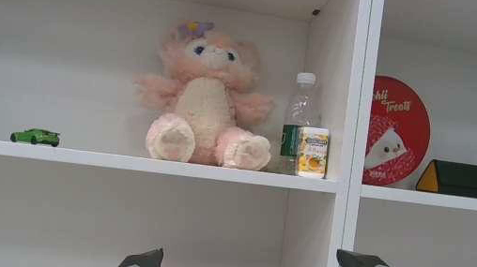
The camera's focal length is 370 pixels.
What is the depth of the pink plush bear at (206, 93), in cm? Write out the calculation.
Physical size ≈ 23.3 cm
Edge pixels: (138, 86), (272, 101)
Apparent size = √((272 - 138)² + (101 - 86)²) = 135 px
Depth = focal length · physical size / apparent size = 370 · 23.3 / 135 = 63.9 cm
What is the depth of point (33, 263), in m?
0.712
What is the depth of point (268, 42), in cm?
75.9
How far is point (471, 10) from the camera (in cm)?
63.6
